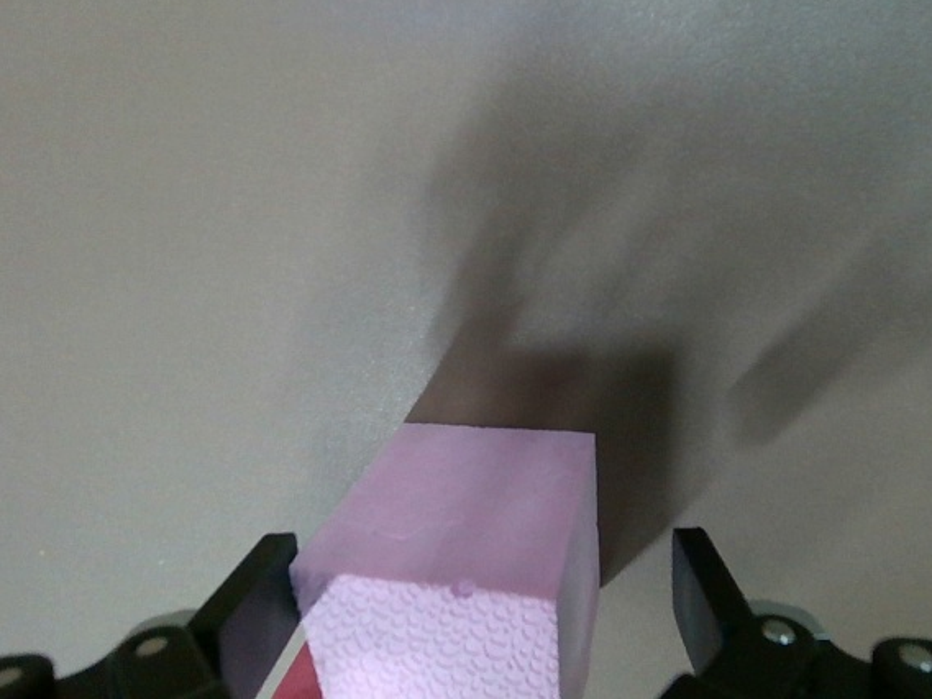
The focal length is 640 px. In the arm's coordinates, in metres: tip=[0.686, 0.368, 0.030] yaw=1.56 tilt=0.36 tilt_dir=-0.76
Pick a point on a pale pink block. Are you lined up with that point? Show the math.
Pale pink block: pixel (447, 583)
Spot straight below the gripper: (486, 538)
Gap right in the image ≈ 0.001 m
Gap up in the image ≈ 0.014 m (measured parallel to the ground, though from here the point appears below the landing spot)
Image right, in the arm's axes = (cos(yaw), sin(yaw)) = (cos(1.56), sin(1.56)) = (0.011, 1.000)
Image up, in the arm's axes = (-sin(yaw), cos(yaw)) = (-1.000, 0.011)
Move = gap right × image right + gap up × image up = 0.001 × (0.011, 1.000) + 0.014 × (-1.000, 0.011) = (-0.014, 0.001) m
Goal = tip + move = (0.686, 0.368) + (-0.014, 0.001) = (0.672, 0.369) m
Distance to move = √((-0.014)² + 0.001²) = 0.014 m
Lined up (within 0.02 m)? 0.014 < 0.02, so yes
